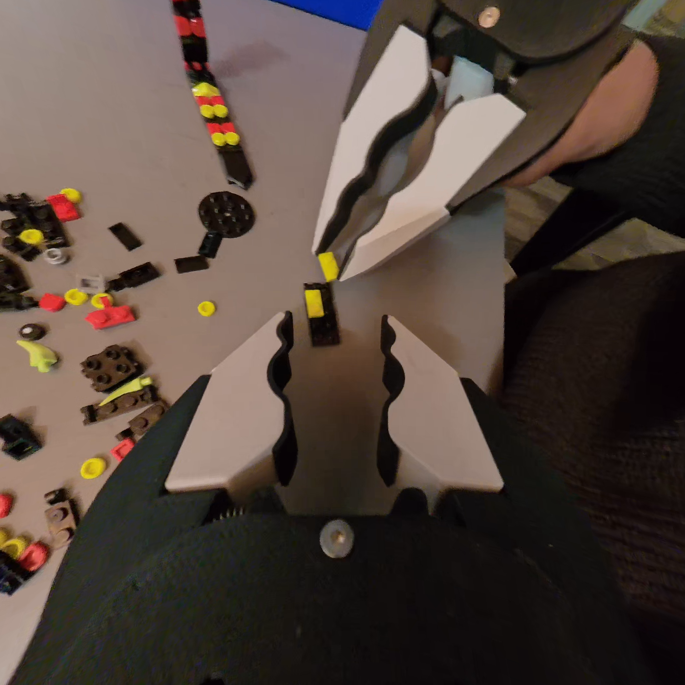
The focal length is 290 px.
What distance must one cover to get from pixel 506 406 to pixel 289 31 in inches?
13.65

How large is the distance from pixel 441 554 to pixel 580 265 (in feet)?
5.674

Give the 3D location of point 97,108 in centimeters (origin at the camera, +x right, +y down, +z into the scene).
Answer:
(-15.1, -14.4, 17.7)

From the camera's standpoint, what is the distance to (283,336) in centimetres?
11.8

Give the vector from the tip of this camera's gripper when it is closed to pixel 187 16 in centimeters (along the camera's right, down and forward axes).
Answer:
(-9.1, -17.6, 1.6)

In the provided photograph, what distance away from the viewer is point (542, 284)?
9.28 inches

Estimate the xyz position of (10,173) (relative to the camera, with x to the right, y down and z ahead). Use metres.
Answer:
(-0.176, -0.090, 0.152)

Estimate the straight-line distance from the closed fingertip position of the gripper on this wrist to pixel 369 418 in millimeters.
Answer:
60

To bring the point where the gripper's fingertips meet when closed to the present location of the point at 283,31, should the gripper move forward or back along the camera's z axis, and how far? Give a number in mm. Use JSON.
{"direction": "forward", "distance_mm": 94}

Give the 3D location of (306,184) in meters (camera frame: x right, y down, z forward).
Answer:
(-0.025, -0.111, 0.202)

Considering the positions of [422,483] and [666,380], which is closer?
[422,483]

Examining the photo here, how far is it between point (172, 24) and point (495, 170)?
0.272 metres

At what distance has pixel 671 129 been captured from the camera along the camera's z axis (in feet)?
0.561

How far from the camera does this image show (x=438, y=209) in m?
0.127

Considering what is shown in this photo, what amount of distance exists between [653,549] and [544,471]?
9.6 centimetres

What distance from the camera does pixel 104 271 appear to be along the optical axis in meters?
0.149

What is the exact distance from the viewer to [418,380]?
0.091 metres

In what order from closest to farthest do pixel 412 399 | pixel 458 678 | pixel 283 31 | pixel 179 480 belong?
pixel 458 678 < pixel 179 480 < pixel 412 399 < pixel 283 31

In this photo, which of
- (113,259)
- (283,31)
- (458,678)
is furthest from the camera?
(283,31)

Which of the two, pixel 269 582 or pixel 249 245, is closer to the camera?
pixel 269 582

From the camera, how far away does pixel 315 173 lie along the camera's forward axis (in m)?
0.207

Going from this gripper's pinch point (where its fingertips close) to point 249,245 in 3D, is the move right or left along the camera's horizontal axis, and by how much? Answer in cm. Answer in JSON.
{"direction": "left", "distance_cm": 5.7}

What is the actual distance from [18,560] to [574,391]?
0.840 ft

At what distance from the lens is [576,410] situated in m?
0.149

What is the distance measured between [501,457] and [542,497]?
0.034 ft

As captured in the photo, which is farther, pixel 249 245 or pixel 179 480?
pixel 249 245

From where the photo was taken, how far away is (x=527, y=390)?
163mm
